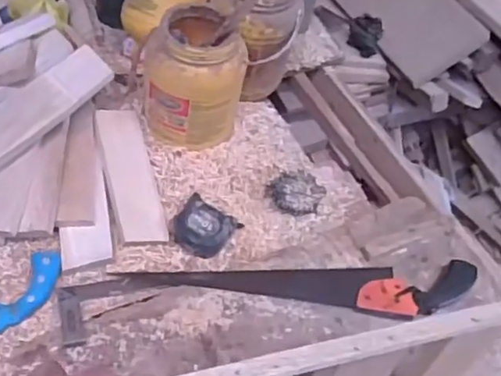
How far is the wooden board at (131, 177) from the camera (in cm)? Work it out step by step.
Endpoints: (111, 110), (146, 242)
Real size ~ 21.2 cm
Size in pixels = sqrt((146 - 111)**2 + (242 - 110)**2) = 137 px
Focal length ~ 590 px
Depth = focal length * real size / size in pixels = 590 * 21.2 / 137 = 91.3 cm
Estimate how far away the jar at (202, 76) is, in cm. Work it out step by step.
Endpoints: (194, 3), (194, 149)
Real size ~ 23.5 cm
Size in pixels = 149 - 3 = 146 px
Depth = focal length * real size / size in pixels = 590 * 23.5 / 146 = 95.0 cm
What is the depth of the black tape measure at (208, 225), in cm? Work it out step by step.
Endpoints: (180, 211), (225, 245)
Real size ~ 8.5 cm
Size in pixels = sqrt((225 - 180)**2 + (245 - 211)**2) = 56 px
Depth = focal length * real size / size in pixels = 590 * 8.5 / 56 = 89.6 cm
